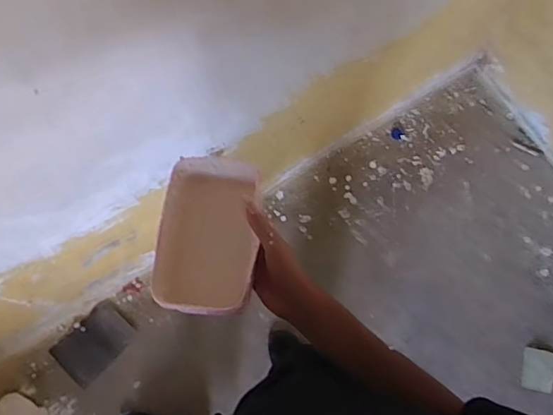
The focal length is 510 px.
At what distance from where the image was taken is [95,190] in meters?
0.950

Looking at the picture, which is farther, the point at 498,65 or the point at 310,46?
the point at 498,65

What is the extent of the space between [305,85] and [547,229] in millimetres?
1035

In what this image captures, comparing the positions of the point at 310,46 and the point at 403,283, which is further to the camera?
the point at 403,283

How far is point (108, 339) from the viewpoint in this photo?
1534 mm

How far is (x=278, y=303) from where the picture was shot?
597 mm

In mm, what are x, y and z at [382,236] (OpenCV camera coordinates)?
(340, 91, 1638)

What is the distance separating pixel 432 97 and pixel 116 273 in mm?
1154

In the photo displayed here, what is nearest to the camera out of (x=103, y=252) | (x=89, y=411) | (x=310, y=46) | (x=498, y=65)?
(x=310, y=46)

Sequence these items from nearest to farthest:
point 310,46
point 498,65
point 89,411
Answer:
1. point 310,46
2. point 89,411
3. point 498,65

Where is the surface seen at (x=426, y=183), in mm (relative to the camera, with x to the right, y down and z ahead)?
(488, -79, 1664)

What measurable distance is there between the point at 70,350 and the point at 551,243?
1535 mm

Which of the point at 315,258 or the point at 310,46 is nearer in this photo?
the point at 310,46

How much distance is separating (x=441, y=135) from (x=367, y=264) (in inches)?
19.76

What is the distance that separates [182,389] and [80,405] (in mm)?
303

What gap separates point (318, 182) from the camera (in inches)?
65.64

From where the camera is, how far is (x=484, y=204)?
164.2 cm

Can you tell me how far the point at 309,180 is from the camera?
1.668 m

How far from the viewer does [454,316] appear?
62.38 inches

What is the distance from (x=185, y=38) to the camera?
0.742 m

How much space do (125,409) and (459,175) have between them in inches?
49.84

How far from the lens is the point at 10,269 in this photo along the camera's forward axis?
104.1 cm

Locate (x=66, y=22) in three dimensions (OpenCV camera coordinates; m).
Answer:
(-0.233, -0.205, 0.571)
